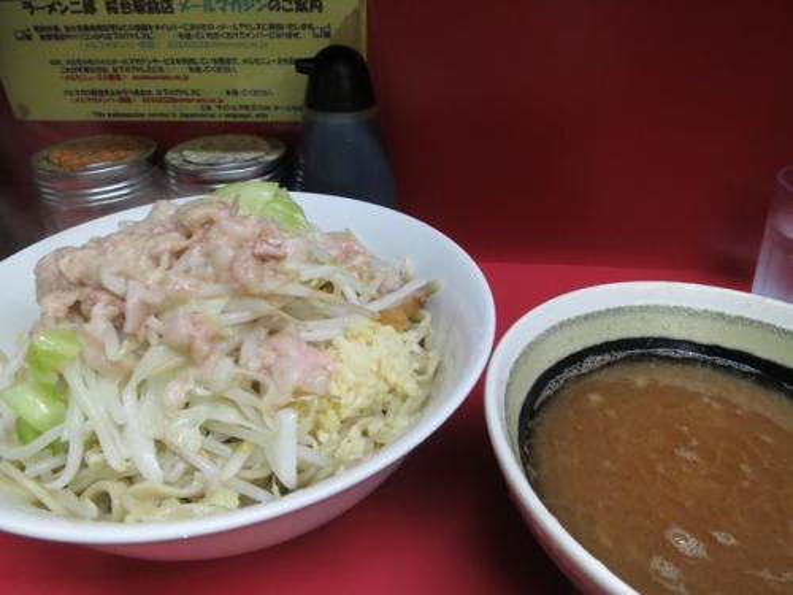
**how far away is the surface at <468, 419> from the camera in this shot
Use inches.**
19.5 inches

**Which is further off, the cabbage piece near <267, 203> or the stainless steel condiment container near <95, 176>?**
the stainless steel condiment container

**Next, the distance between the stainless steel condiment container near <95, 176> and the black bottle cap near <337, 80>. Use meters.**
0.158 meters

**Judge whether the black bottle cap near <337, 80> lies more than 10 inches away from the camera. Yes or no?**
yes

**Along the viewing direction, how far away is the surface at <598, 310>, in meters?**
0.456 meters

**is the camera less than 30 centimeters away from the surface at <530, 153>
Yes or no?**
no

